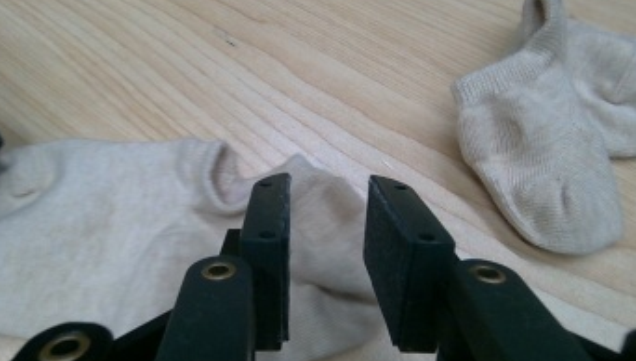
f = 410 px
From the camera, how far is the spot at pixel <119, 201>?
15cm

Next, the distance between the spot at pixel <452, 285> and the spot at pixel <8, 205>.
16cm

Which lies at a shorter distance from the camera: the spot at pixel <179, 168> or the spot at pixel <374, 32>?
The spot at pixel <179, 168>

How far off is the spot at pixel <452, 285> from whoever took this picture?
7cm

